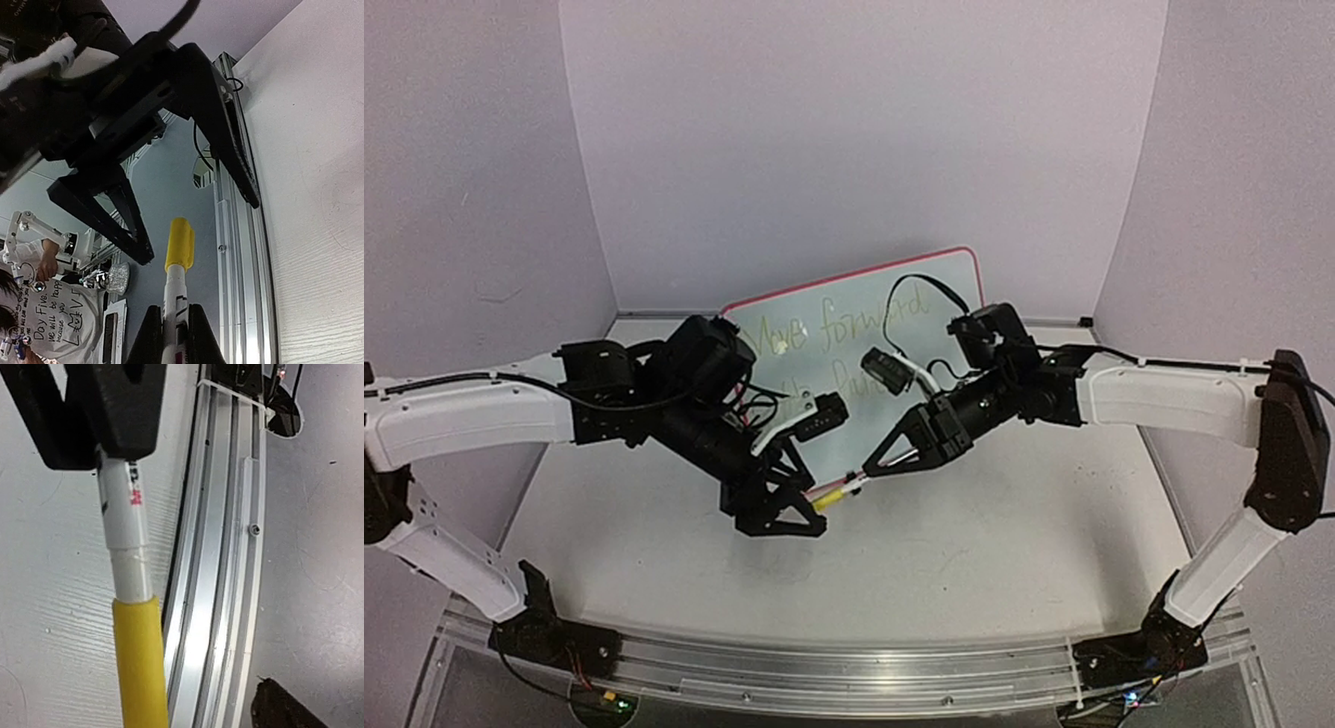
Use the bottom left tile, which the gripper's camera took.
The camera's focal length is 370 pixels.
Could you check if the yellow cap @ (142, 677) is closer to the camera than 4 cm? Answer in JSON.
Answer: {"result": false}
